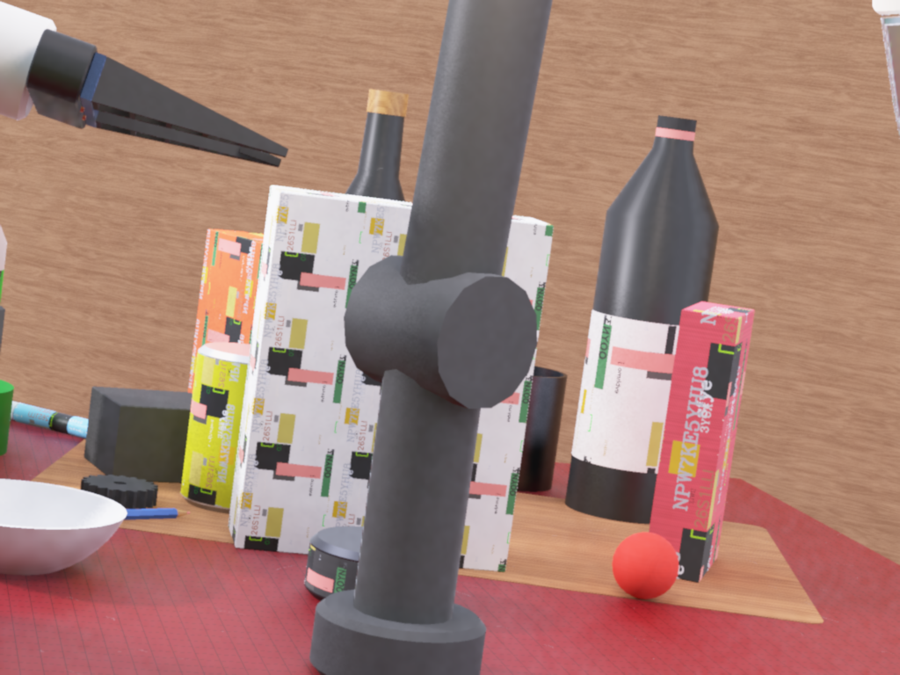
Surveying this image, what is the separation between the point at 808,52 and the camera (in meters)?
4.67

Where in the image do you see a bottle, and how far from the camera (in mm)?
(640, 325), 1546 mm

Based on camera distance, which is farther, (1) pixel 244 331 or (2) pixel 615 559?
(1) pixel 244 331

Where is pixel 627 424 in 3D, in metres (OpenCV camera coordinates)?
(0.136, 0.066, 1.554)

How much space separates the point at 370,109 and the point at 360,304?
52.0cm

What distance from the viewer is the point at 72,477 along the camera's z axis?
4.755 feet

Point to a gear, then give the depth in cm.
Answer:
(122, 490), 136.7 cm

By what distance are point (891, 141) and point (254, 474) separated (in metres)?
3.50

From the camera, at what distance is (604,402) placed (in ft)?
5.12

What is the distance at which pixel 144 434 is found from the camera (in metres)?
1.46

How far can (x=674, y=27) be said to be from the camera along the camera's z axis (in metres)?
4.83

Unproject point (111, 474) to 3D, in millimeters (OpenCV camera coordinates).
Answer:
(-243, 98, 1460)

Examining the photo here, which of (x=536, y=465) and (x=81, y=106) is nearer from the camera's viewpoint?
(x=81, y=106)

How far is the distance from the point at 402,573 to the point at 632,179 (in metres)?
0.61

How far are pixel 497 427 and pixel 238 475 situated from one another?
17.2cm

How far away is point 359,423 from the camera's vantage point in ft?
4.27

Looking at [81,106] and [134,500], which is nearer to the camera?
[81,106]

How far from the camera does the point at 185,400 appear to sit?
1.51 m

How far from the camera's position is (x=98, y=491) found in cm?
136.8
